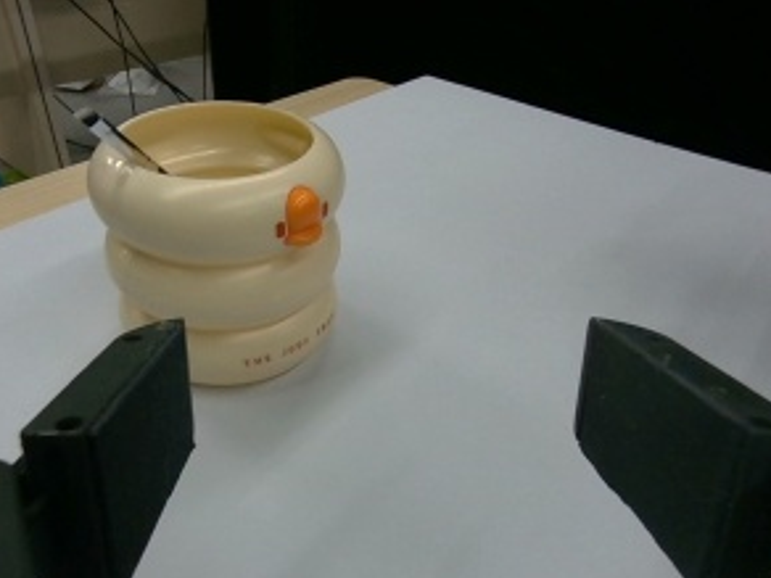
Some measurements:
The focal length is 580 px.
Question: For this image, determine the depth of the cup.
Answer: 0.203 metres

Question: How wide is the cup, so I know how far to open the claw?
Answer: 0.096 metres

